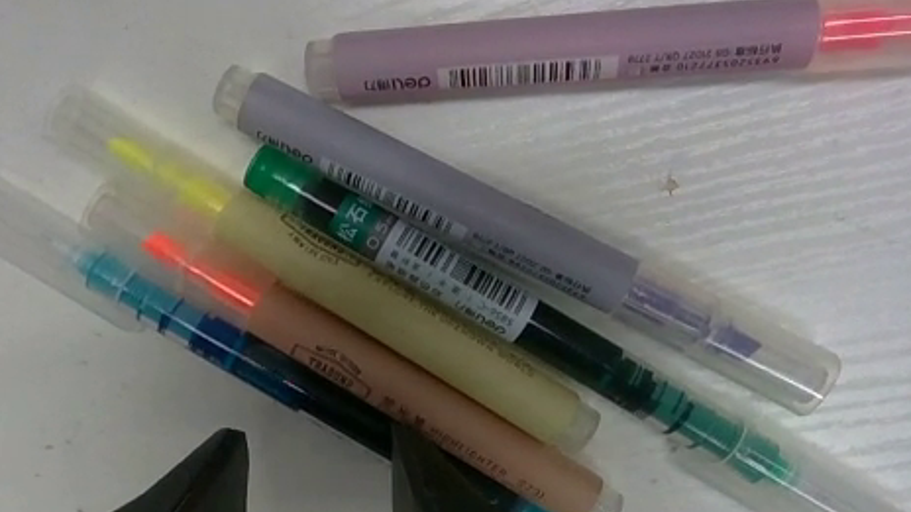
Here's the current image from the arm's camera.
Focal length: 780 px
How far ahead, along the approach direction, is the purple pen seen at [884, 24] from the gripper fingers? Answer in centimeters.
3.1
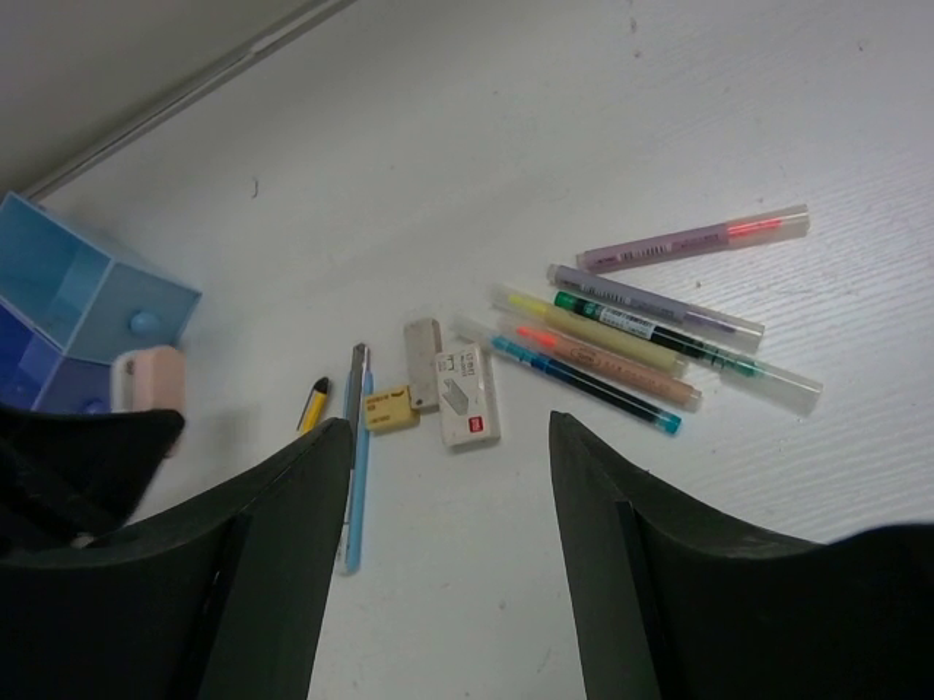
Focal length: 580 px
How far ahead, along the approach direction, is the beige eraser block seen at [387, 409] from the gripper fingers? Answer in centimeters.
11.9
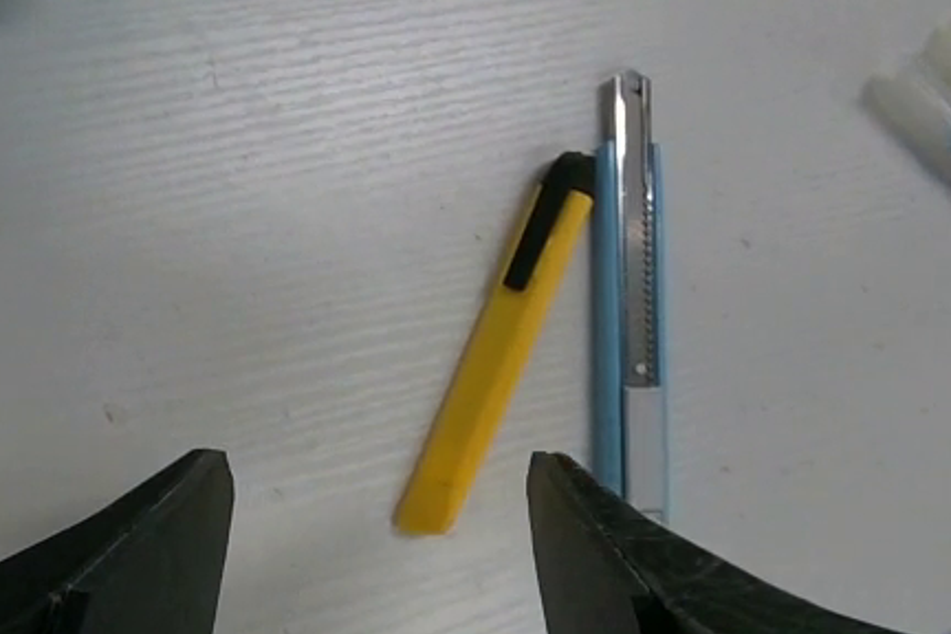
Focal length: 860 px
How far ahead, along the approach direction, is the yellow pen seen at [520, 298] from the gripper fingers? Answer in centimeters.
6.5
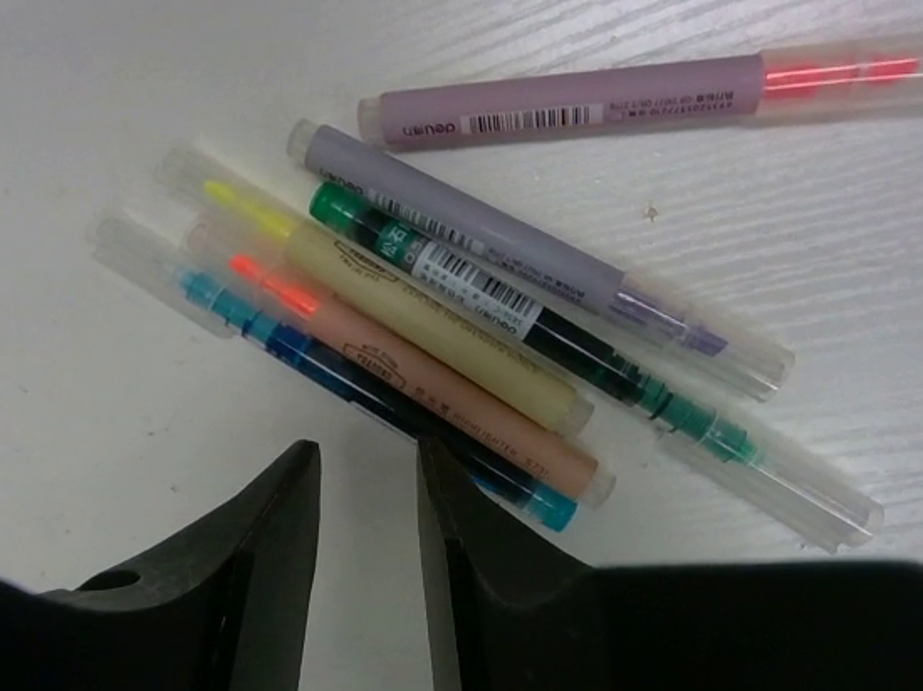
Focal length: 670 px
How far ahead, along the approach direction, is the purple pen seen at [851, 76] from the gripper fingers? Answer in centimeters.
3.9
